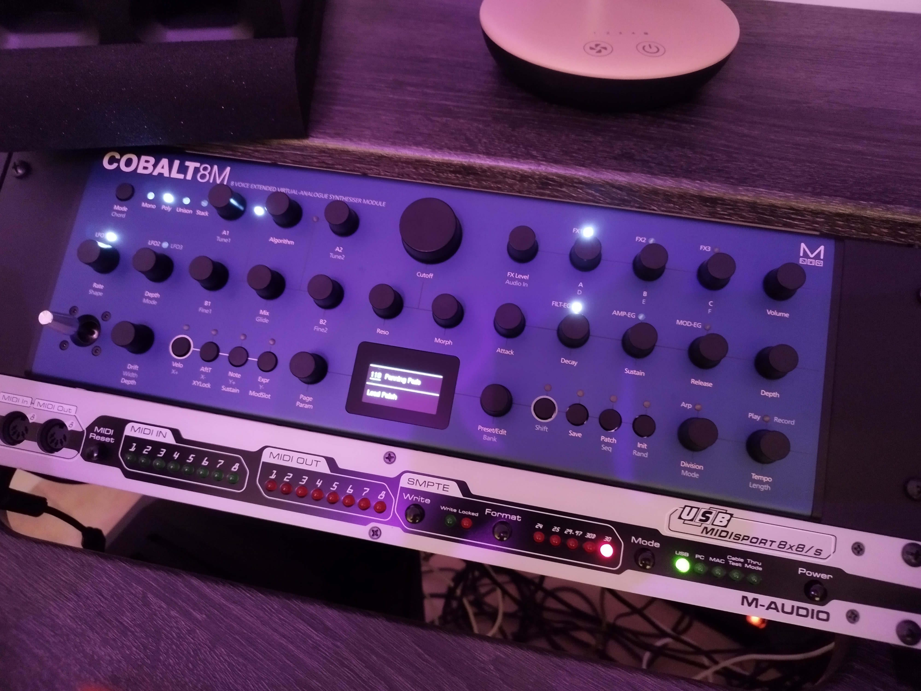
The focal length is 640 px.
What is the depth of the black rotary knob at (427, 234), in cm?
31.5
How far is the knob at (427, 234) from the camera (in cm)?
31.5
